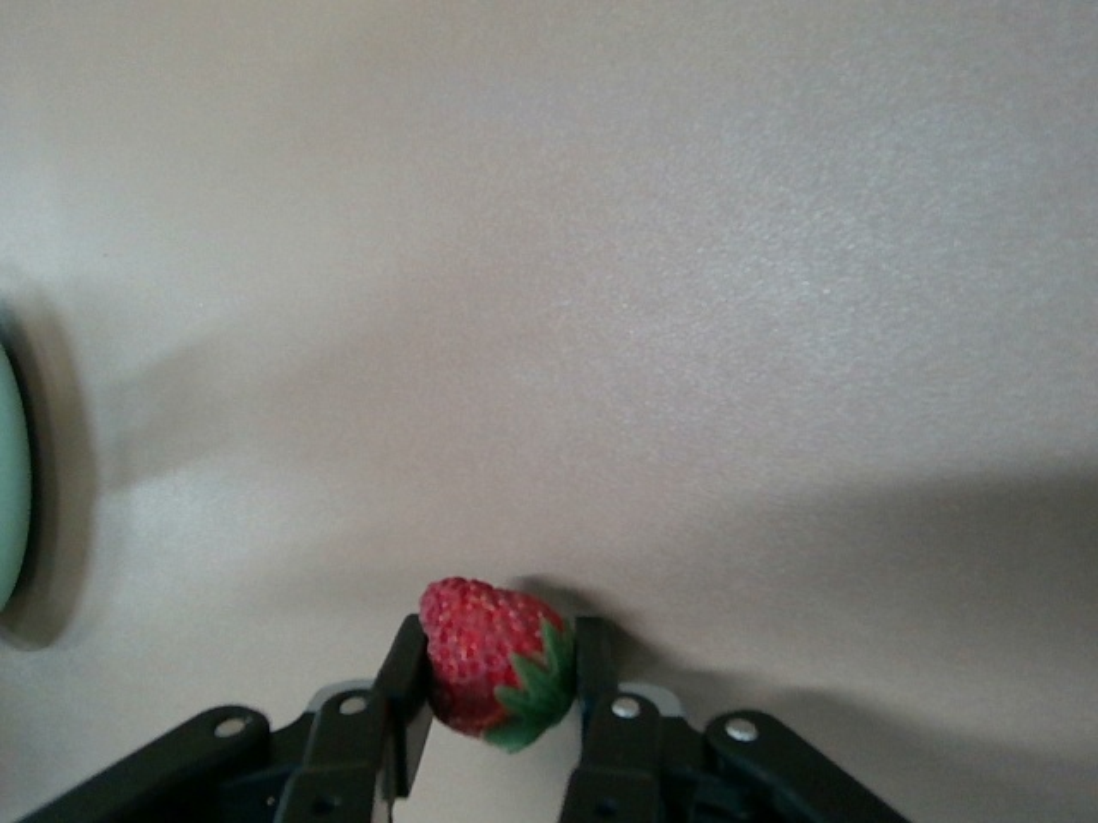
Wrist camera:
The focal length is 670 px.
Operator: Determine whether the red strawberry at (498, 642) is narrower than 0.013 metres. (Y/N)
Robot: N
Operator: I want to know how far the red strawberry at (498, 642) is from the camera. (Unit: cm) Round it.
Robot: 13 centimetres
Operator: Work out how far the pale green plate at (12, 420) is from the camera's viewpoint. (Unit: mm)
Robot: 285 millimetres
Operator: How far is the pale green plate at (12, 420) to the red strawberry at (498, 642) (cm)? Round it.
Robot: 27 centimetres
